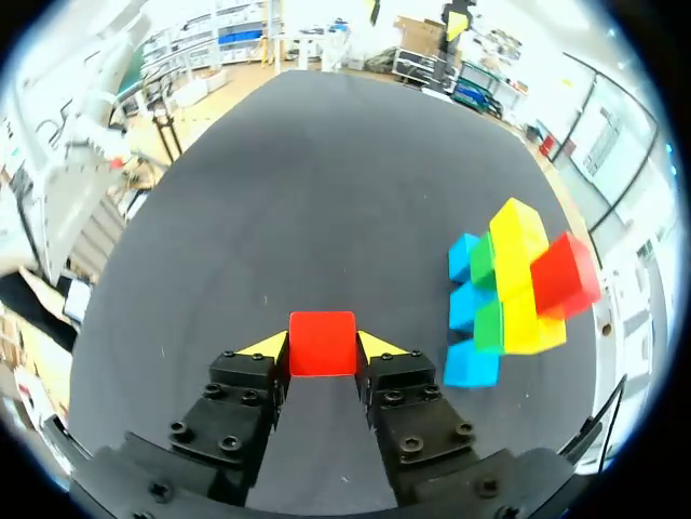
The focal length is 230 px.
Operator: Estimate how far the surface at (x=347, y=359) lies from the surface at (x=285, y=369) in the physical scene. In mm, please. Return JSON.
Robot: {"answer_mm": 28}
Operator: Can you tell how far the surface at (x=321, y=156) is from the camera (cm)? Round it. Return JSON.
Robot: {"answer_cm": 24}
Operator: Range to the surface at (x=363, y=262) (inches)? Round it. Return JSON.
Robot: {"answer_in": 7}
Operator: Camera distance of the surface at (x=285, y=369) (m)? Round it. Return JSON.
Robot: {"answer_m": 0.09}
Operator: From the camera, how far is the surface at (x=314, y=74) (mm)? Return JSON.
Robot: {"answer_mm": 414}
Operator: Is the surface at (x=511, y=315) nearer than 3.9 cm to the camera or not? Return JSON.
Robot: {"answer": false}
